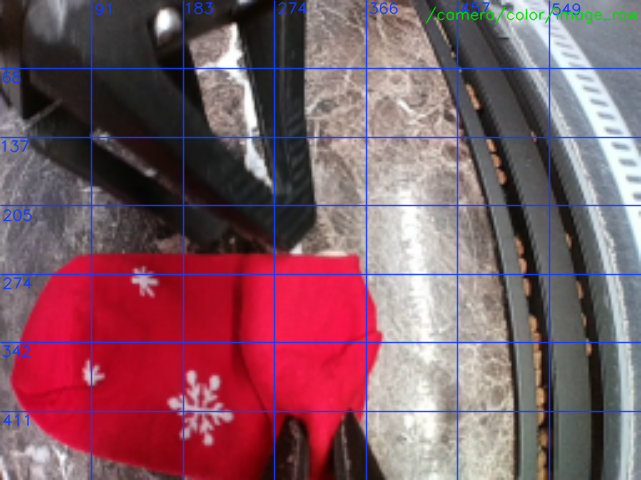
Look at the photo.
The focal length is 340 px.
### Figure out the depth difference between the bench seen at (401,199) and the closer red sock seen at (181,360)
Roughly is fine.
I'd say 3 cm.

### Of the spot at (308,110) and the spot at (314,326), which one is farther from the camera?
The more distant is the spot at (308,110).

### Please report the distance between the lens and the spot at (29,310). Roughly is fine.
Somewhere near 12 cm.

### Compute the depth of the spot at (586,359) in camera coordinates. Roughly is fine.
The depth is 11 cm.

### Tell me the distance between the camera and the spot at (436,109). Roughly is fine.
About 15 cm.

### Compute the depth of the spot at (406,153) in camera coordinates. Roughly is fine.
About 14 cm.

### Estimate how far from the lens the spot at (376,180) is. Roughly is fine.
Roughly 13 cm.

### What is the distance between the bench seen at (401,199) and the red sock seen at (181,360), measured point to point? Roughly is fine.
Around 10 cm, point to point.

